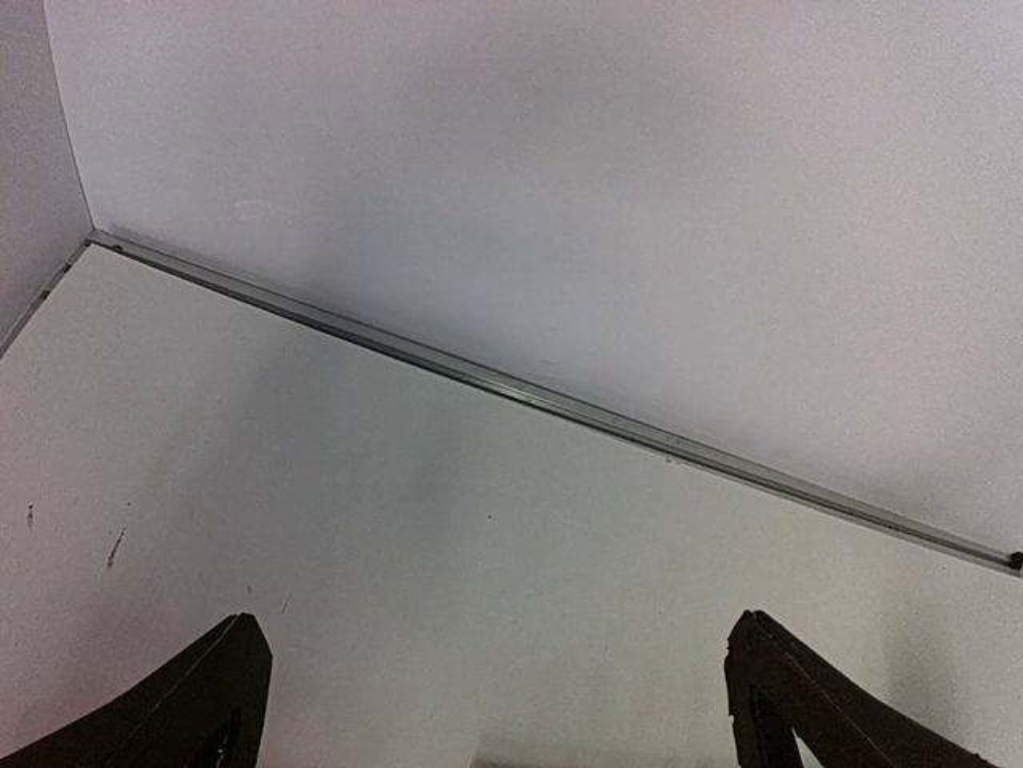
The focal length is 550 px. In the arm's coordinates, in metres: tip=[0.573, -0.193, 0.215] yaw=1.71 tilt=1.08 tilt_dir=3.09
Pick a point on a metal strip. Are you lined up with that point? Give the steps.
Metal strip: at (392, 344)
Where the gripper would land if it went straight down: (366, 681)
Offset right in the picture ≈ -0.004 m
Offset up in the picture ≈ 0.223 m
Picture right, in the arm's axes = (cos(yaw), sin(yaw)) = (cos(1.71), sin(1.71)) = (-0.139, 0.990)
Picture up, in the arm's axes = (-sin(yaw), cos(yaw)) = (-0.990, -0.139)
Move = offset right * picture right + offset up * picture up = -0.004 * (-0.139, 0.990) + 0.223 * (-0.990, -0.139) = (-0.220, -0.035) m
Target = tip + move = (0.573, -0.193) + (-0.220, -0.035) = (0.353, -0.228) m
Distance to move = sqrt((-0.220)^2 + (-0.035)^2) = 0.223 m
Lined up (within 0.02 m)? 0.223 >= 0.02, so no
